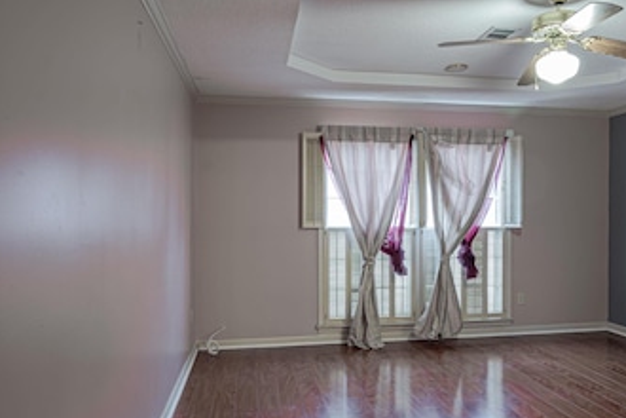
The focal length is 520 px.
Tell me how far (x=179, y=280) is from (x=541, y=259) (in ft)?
11.5

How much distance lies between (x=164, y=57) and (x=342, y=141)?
2.05 metres

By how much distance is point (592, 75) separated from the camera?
4.09m

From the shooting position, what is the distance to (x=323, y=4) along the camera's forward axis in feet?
9.51

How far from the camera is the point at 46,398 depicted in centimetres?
135

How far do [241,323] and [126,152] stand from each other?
9.38 ft

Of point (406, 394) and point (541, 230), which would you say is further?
point (541, 230)

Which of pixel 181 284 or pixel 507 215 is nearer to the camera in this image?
pixel 181 284

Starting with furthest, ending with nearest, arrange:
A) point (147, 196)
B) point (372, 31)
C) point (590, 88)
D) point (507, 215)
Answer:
point (507, 215)
point (590, 88)
point (372, 31)
point (147, 196)

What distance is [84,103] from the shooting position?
65.0 inches

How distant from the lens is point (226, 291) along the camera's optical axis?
15.5 feet

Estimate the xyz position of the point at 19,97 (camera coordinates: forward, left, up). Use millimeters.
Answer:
(1230, 642, 244)

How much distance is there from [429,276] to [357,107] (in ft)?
5.73

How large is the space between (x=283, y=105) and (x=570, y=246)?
3187 mm

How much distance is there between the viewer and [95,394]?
1.73m

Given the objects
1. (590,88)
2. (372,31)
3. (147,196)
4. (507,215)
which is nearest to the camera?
(147,196)

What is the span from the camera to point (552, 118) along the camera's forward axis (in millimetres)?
5093

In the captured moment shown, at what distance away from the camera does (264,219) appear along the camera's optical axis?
15.6 feet

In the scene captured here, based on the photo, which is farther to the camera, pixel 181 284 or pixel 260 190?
pixel 260 190

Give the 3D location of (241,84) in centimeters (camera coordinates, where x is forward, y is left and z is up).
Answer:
(420, 54, 98)

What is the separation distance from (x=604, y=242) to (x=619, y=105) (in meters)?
1.39

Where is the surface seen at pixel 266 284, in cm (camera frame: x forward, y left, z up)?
(475, 40, -68)

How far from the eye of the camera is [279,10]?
2.62 meters
